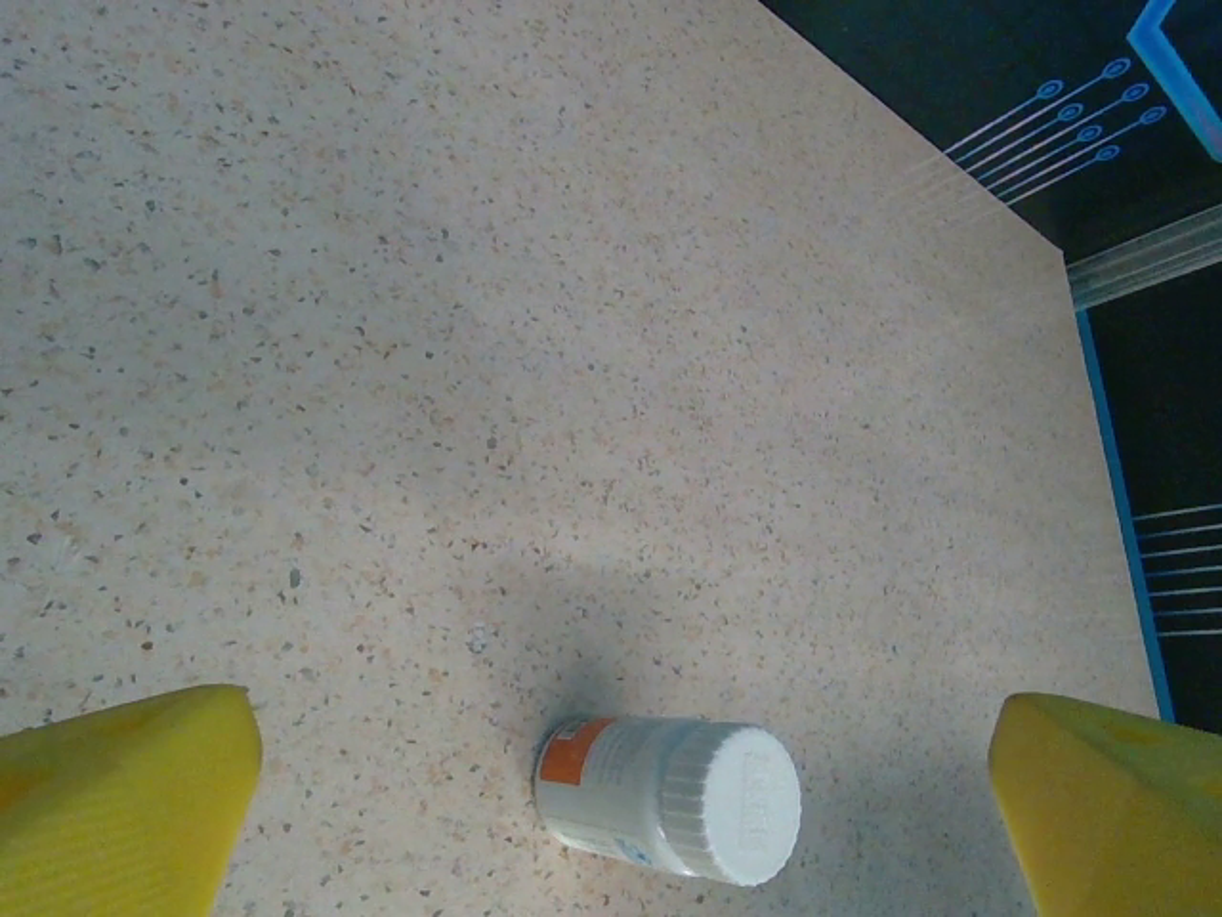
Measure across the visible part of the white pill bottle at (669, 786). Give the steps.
True span ≈ 4.1 cm
Endpoints: (655, 866), (681, 719)
Span in the image = √((681 − 655)² + (866 − 719)²) = 149 px
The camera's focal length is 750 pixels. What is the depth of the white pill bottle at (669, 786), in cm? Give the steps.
Distance = focal length × true span ÷ span in the image = 750 × 4.1 ÷ 149 = 20.6 cm
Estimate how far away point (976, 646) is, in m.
0.462
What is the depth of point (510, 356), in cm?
29.2
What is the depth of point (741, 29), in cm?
46.7
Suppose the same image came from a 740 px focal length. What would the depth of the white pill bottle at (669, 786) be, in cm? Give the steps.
Distance = focal length × true span ÷ span in the image = 740 × 4.1 ÷ 149 = 20.4 cm
